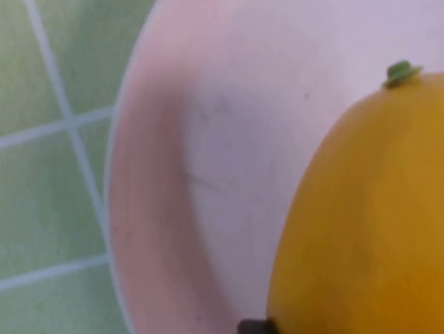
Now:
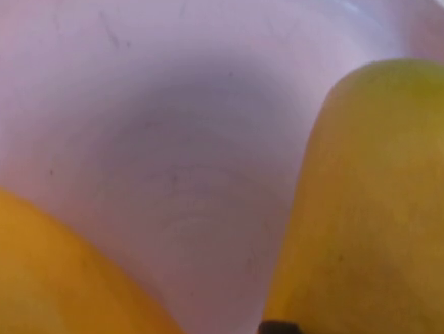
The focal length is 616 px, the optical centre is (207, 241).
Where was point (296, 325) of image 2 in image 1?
on the gripper
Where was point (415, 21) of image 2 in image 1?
out of view
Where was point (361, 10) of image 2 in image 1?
out of view
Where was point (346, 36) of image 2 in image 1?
out of view
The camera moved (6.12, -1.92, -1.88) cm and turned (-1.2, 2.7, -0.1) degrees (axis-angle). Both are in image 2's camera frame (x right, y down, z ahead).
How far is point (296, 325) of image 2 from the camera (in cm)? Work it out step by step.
In image 1: it moves with the camera, so can't triangulate
Depth ≈ 11.3 cm
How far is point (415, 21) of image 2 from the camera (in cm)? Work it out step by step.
In image 1: out of view, so can't triangulate
Depth ≈ 15.0 cm
